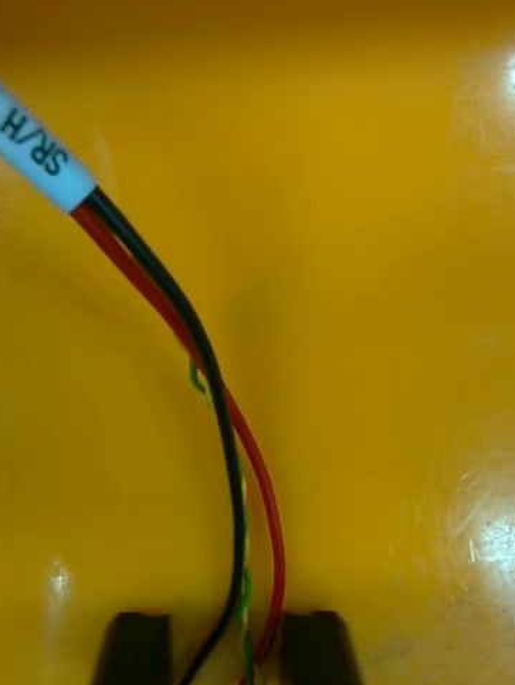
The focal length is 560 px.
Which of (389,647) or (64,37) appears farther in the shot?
(389,647)

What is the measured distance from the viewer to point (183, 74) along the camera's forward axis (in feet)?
0.24

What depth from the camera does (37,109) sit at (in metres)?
0.07

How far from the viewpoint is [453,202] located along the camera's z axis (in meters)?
0.08

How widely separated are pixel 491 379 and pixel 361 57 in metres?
0.05

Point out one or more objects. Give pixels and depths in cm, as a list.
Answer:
- white label sleeve [0,102]: 4.4 cm

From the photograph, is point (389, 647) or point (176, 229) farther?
point (389, 647)

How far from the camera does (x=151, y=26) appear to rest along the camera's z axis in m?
0.07

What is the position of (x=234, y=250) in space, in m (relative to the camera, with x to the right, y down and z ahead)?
(-0.003, -0.013, 0.081)

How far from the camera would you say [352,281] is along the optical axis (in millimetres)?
83

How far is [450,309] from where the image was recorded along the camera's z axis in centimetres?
8.5

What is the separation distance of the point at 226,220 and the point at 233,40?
0.02 meters

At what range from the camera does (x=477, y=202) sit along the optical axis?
81 mm

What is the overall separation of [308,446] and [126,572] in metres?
0.04

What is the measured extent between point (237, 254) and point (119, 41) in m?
0.03

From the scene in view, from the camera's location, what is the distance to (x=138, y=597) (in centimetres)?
9.6

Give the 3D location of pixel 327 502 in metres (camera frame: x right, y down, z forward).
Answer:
(0.011, 0.027, 0.093)
